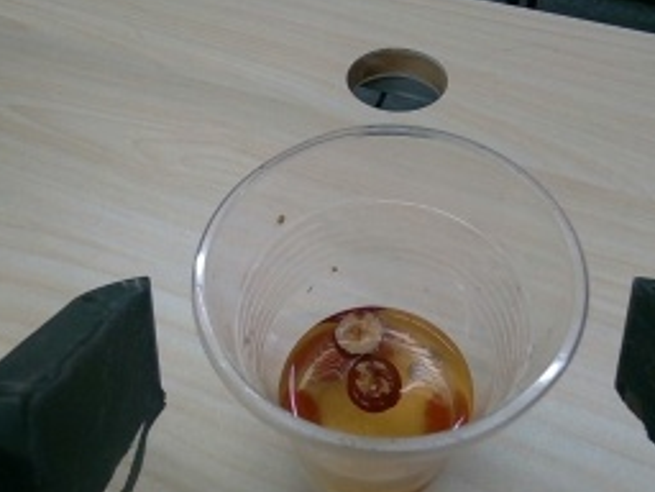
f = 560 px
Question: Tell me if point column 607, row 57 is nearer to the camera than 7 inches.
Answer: No

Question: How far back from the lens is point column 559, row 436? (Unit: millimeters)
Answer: Approximately 173 millimeters

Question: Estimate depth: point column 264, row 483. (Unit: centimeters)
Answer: Approximately 16.8 centimeters

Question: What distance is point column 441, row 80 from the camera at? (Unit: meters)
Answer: Approximately 0.283 meters

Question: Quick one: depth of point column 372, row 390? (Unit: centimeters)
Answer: Approximately 15.4 centimeters

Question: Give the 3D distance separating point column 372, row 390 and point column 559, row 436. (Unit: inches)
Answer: Approximately 2.6 inches

